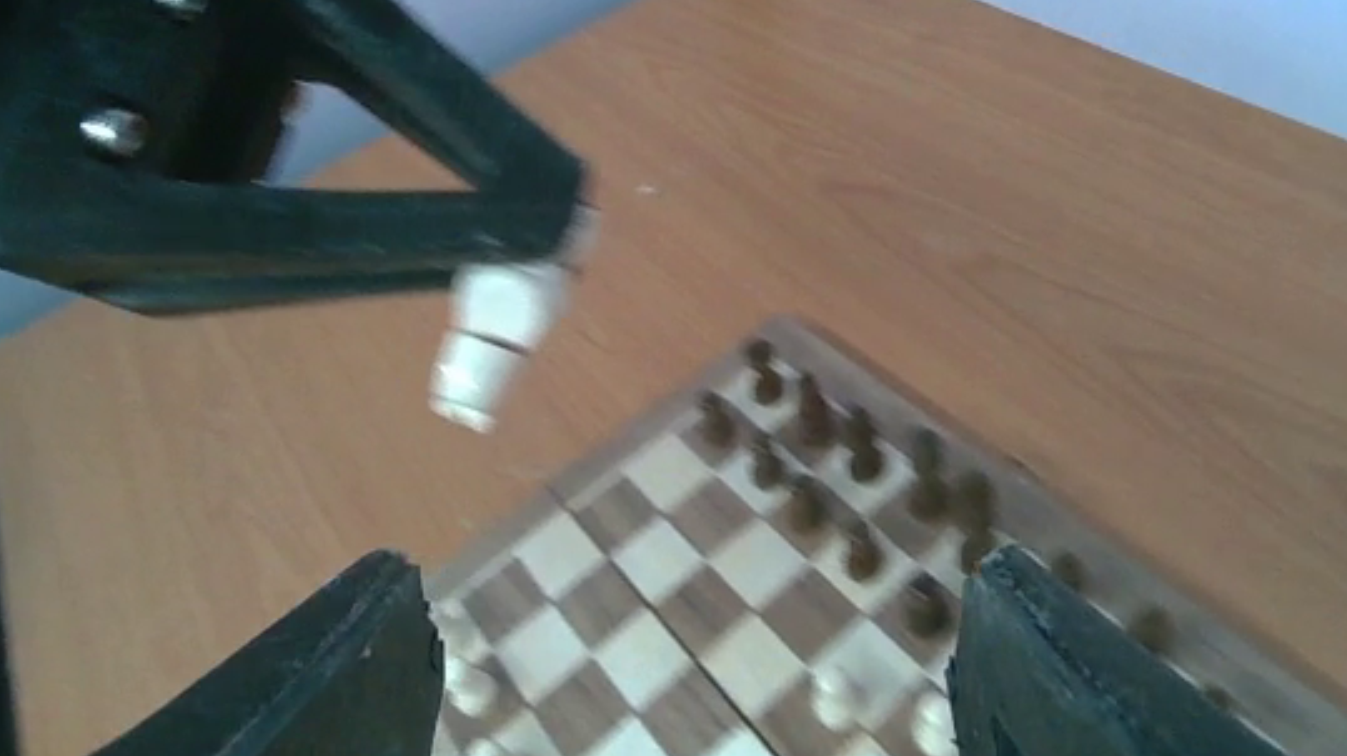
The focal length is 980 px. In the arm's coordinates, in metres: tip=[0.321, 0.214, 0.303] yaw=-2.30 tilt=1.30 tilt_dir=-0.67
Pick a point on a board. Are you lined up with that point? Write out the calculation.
Board: pixel (657, 614)
Spot straight below the gripper: below the image
Gap right in the image ≈ -0.069 m
Gap up in the image ≈ 0.148 m
Image right, in the arm's axes = (cos(yaw), sin(yaw)) = (cos(-2.30), sin(-2.30)) = (-0.666, -0.746)
Image up, in the arm's axes = (-sin(yaw), cos(yaw)) = (0.746, -0.666)
Move = gap right * image right + gap up * image up = -0.069 * (-0.666, -0.746) + 0.148 * (0.746, -0.666) = (0.156, -0.047) m
New position = tip + move = (0.321, 0.214) + (0.156, -0.047) = (0.477, 0.167) m
Length of the move = sqrt(0.156^2 + (-0.047)^2) = 0.163 m
Lined up (within 0.02 m)? 0.163 >= 0.02, so no
